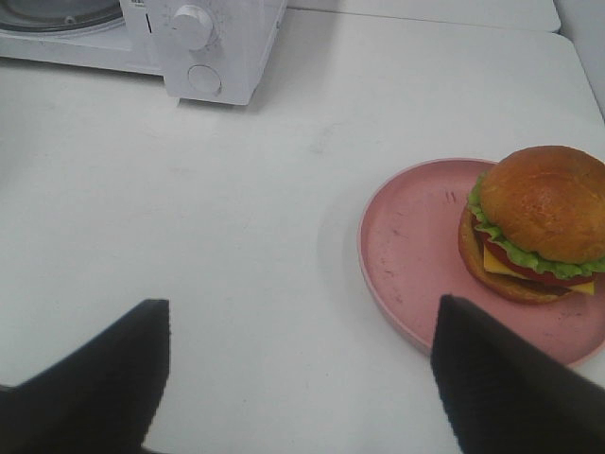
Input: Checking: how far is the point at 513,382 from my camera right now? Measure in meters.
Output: Approx. 0.08 meters
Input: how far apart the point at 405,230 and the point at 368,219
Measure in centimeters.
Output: Approx. 4 centimeters
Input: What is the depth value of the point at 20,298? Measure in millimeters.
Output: Approx. 379 millimeters
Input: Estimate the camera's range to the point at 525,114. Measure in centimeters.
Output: Approx. 54 centimeters
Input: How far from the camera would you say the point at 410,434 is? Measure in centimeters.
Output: Approx. 32 centimeters
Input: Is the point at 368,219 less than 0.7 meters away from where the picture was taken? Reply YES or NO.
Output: YES
